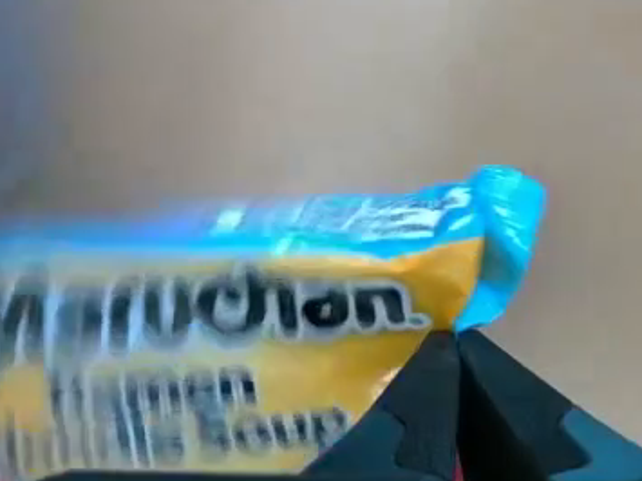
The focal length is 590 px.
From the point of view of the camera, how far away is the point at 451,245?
4.11 inches

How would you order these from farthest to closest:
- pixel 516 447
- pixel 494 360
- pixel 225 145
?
pixel 225 145, pixel 494 360, pixel 516 447

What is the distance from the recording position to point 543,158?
0.114m

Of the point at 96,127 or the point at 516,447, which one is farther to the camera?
the point at 96,127

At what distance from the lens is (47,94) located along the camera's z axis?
5.54 inches

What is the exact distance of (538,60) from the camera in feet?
0.363

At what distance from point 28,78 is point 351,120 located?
75mm

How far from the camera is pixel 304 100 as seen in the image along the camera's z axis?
0.410 ft

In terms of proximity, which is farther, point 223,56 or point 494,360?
point 223,56

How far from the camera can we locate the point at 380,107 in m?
0.121

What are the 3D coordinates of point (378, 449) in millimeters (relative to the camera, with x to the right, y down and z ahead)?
(6, 22, 62)

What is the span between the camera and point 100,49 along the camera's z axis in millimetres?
135

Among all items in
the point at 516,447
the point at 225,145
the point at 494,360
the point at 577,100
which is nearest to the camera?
the point at 516,447

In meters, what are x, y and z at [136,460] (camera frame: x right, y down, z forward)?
(-0.035, 0.042, 0.116)

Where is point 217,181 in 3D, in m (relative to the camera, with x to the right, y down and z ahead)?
(-0.022, -0.013, 0.134)

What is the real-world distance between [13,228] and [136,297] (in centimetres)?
5.5

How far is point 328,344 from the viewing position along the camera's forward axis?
0.109 meters

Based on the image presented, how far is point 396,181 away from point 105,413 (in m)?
0.073

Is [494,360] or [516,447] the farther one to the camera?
[494,360]

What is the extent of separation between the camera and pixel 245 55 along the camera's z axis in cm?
12.7

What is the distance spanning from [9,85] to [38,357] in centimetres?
6.4

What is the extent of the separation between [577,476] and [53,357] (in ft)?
0.325

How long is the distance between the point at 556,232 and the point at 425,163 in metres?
0.031
